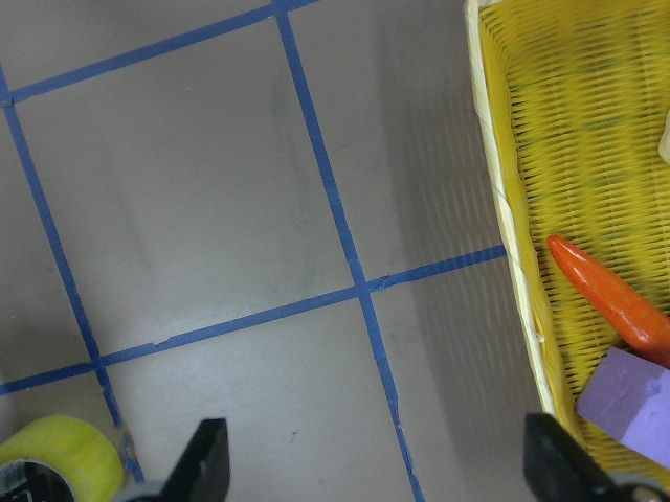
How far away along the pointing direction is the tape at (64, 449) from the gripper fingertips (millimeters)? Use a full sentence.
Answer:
Ignoring sideways offset, the tape at (64, 449) is ahead of the fingertips along the approach axis by 224 mm.
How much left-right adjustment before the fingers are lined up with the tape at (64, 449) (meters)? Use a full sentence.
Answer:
The left/right gap between the gripper fingers and the tape at (64, 449) measures 0.239 m to the left.
